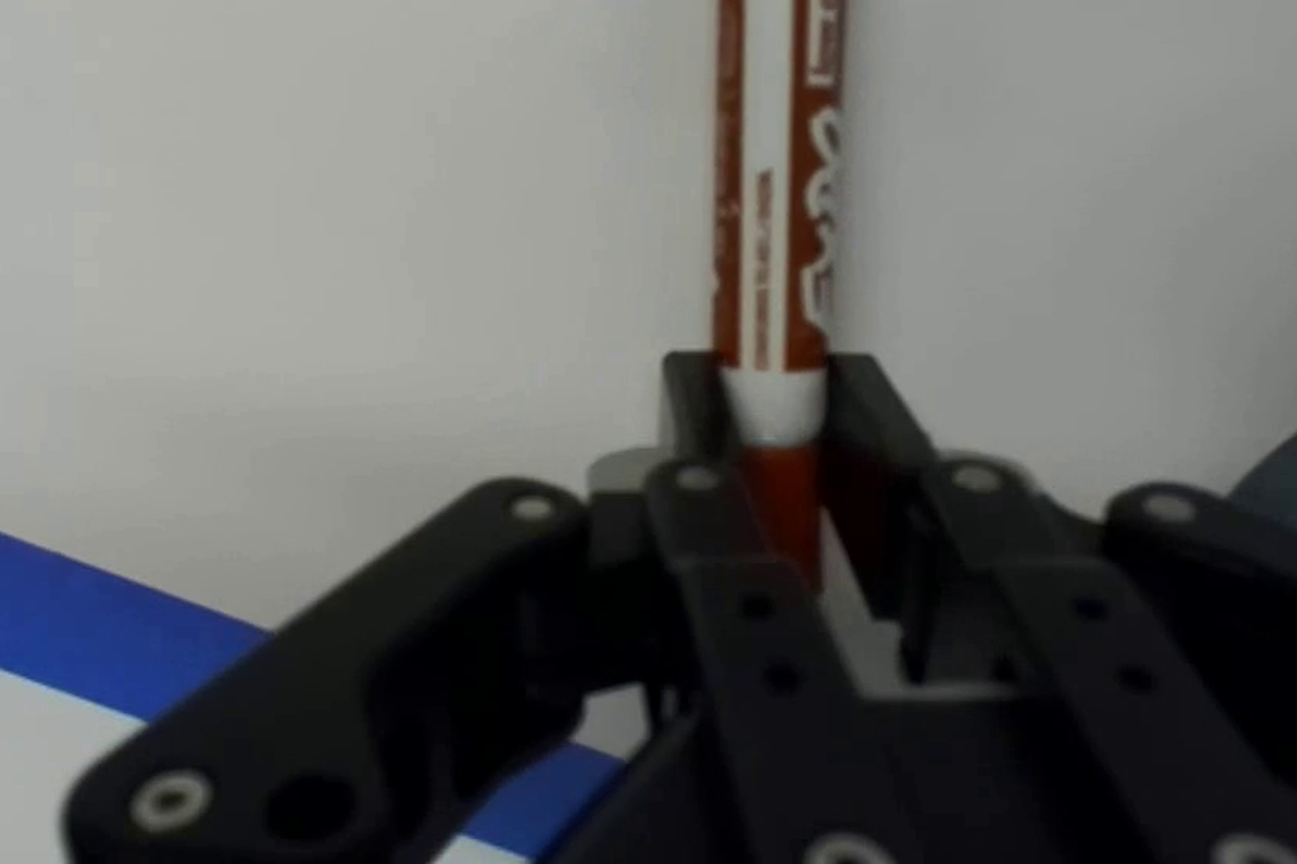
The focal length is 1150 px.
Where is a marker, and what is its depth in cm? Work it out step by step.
Pixel: (781, 126)
Opposite edges: (713, 168), (843, 169)
Size in the image = √((843 - 713)² + (169 - 168)²) = 130 px
Real size ≈ 1.8 cm
Distance = focal length · real size / size in the image = 1150 · 1.8 / 130 = 15.9 cm
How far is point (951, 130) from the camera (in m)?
0.168
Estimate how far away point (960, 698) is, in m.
0.096
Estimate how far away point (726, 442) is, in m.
0.147
